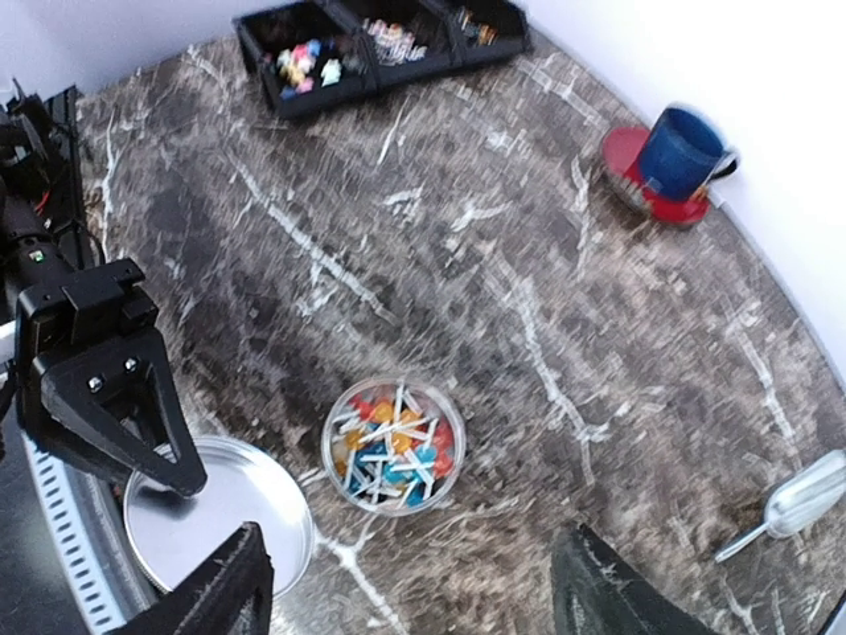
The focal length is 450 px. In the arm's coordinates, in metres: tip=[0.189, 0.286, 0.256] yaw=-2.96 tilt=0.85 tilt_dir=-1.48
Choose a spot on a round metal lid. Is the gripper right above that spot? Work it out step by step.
Round metal lid: pixel (175, 532)
Where the gripper would land: (382, 515)
Gap right in the image: about -0.093 m
Gap up in the image: about -0.009 m
Image right, in the arm's axes = (cos(yaw), sin(yaw)) = (cos(-2.96), sin(-2.96)) = (-0.984, -0.181)
Image up, in the arm's axes = (-sin(yaw), cos(yaw)) = (0.181, -0.984)
Move = gap right * image right + gap up * image up = -0.093 * (-0.984, -0.181) + (-0.009) * (0.181, -0.984) = (0.090, 0.026) m
New position = tip + move = (0.189, 0.286) + (0.090, 0.026) = (0.279, 0.312) m
Distance to move = sqrt(0.090^2 + 0.026^2) = 0.094 m
Lined up (within 0.02 m)? 0.094 >= 0.02, so no
